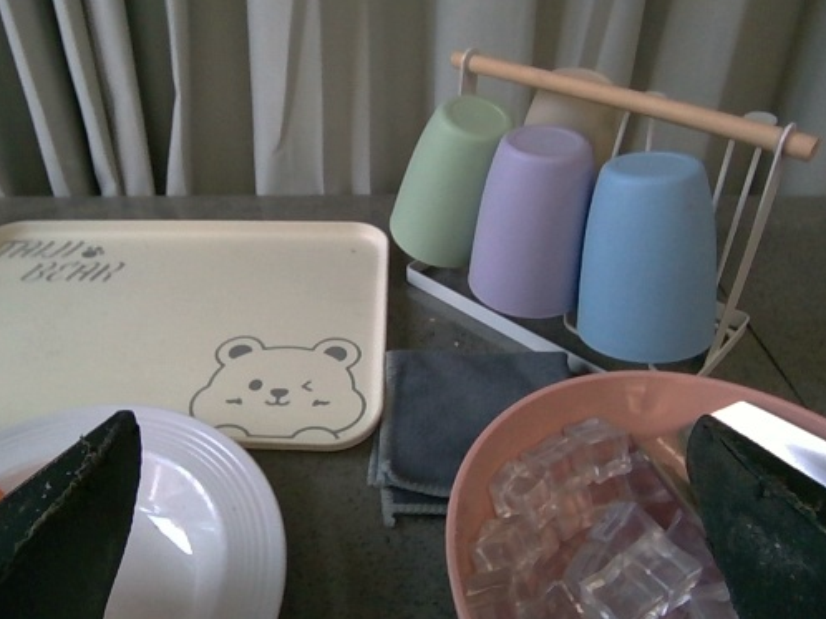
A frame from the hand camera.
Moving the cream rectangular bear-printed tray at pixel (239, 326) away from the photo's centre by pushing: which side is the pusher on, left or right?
right
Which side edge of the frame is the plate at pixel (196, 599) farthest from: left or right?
right
